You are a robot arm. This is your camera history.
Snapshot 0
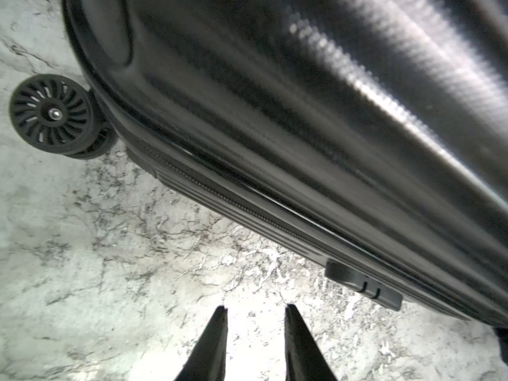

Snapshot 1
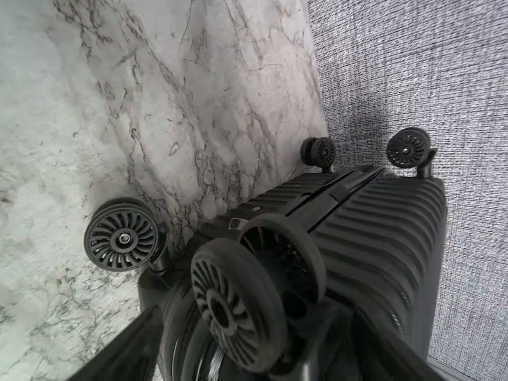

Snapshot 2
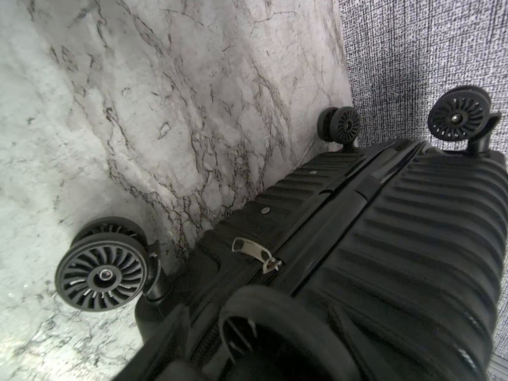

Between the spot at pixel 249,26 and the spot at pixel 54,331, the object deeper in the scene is the spot at pixel 249,26.
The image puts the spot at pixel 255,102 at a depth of 25.9cm.
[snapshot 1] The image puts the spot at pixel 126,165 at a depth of 20.4cm.
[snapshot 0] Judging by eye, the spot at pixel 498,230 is 8.2cm from the camera.
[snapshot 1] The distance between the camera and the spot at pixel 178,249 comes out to 25.2cm.
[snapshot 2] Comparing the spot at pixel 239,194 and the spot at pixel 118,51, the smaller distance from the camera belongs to the spot at pixel 118,51.
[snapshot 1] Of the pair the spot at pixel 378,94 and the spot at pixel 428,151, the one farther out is the spot at pixel 378,94.
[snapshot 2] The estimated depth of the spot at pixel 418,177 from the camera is 21.2cm.
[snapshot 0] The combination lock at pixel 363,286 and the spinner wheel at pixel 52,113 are 25.9cm apart.
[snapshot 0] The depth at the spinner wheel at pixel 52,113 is 14.8cm.
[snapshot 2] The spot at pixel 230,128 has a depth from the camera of 24.0cm.
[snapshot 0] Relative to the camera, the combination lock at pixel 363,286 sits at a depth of 16.8cm.
